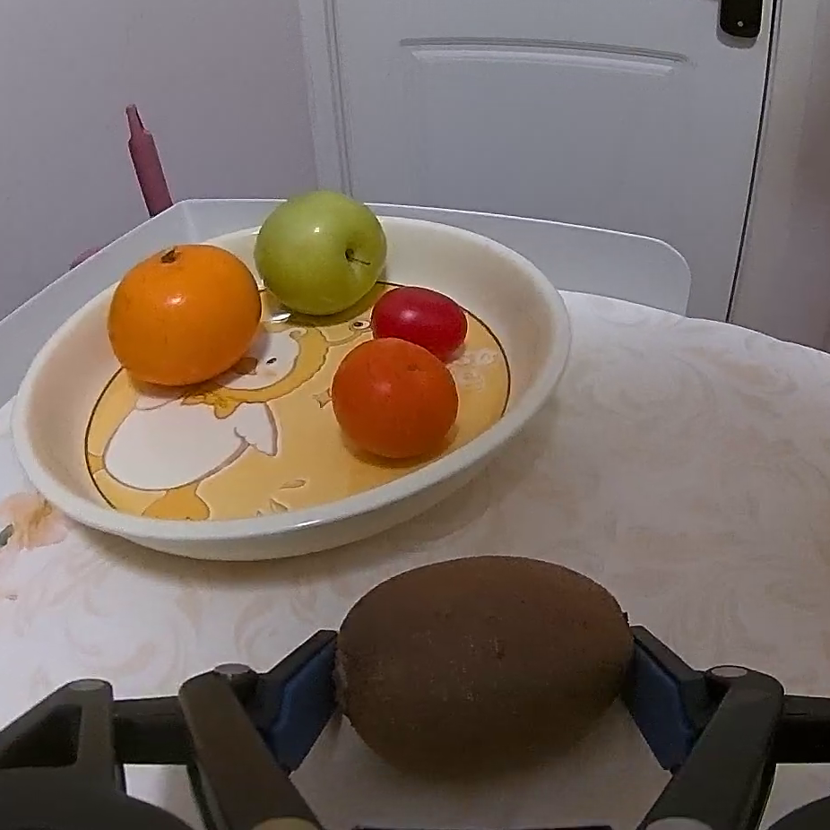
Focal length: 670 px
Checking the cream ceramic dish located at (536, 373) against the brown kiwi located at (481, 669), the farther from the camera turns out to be the cream ceramic dish.
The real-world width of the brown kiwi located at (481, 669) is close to 6.0 centimetres.
